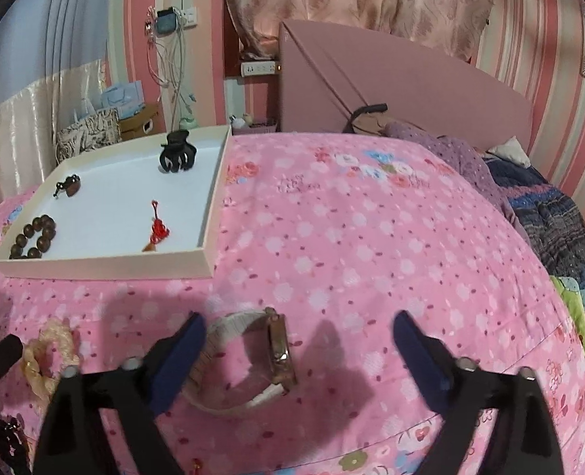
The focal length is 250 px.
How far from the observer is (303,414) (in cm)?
11.9

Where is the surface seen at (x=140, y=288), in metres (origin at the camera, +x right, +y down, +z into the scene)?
(-0.127, 0.042, 0.177)

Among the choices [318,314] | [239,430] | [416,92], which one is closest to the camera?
[239,430]

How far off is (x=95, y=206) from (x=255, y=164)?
0.22 m

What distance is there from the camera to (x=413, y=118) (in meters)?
1.03

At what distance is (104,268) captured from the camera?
165 millimetres

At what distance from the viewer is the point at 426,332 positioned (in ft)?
0.51

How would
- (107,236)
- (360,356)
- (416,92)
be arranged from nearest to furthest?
(360,356) → (107,236) → (416,92)

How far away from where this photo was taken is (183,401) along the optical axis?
11.9 cm

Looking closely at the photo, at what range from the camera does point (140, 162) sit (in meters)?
0.32

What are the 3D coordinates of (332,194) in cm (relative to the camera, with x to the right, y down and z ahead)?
(4.1, -4.5, 25.7)

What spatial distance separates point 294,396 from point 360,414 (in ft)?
0.14

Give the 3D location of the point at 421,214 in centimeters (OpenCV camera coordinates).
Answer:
(14.1, -2.6, 24.7)

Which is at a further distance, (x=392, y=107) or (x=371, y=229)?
(x=392, y=107)

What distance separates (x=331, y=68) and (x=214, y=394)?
3.599ft

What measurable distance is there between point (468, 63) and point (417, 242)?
149.8 centimetres

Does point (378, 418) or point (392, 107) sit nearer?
point (378, 418)

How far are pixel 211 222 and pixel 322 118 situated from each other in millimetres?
943

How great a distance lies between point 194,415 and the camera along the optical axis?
0.371 feet

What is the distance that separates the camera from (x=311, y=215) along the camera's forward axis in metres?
0.24

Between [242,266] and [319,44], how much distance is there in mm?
1011

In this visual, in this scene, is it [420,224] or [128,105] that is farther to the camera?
[128,105]

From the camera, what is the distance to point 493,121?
1.10 meters
